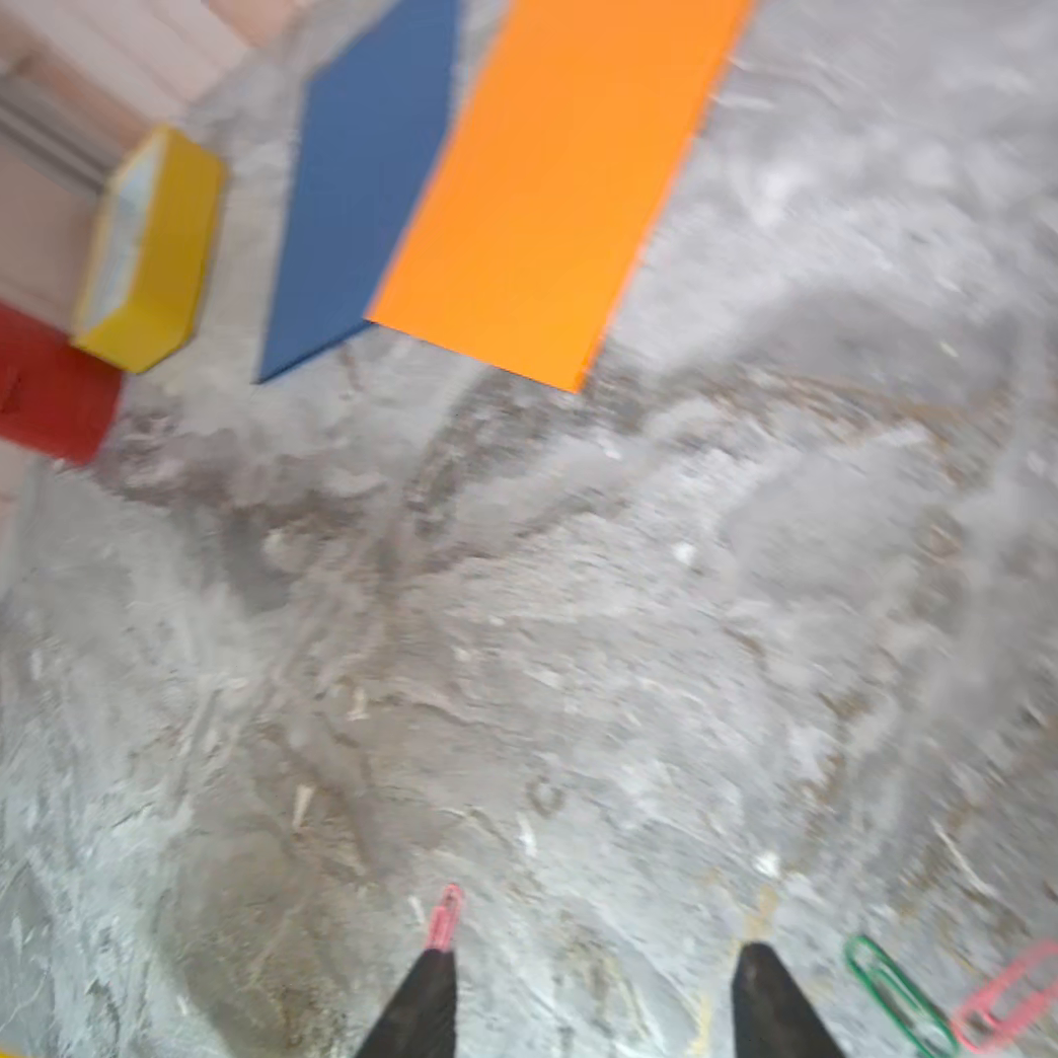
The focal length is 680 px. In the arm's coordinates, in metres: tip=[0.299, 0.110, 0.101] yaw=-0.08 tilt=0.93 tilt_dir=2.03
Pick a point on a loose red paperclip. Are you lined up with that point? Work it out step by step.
Loose red paperclip: pixel (446, 913)
Where the gripper would land if it went straight down: (818, 916)
Offset right in the image ≈ -0.129 m
Offset up in the image ≈ -0.007 m
Image right, in the arm's axes = (cos(yaw), sin(yaw)) = (cos(-0.08), sin(-0.08)) = (0.997, -0.080)
Image up, in the arm's axes = (-sin(yaw), cos(yaw)) = (0.080, 0.997)
Move = offset right * image right + offset up * image up = -0.129 * (0.997, -0.080) + (-0.007) * (0.080, 0.997) = (-0.129, 0.003) m
Goal = tip + move = (0.299, 0.110) + (-0.129, 0.003) = (0.170, 0.113) m
Distance to move = sqrt((-0.129)^2 + 0.003^2) = 0.129 m
Lined up (within 0.02 m)? 0.129 >= 0.02, so no
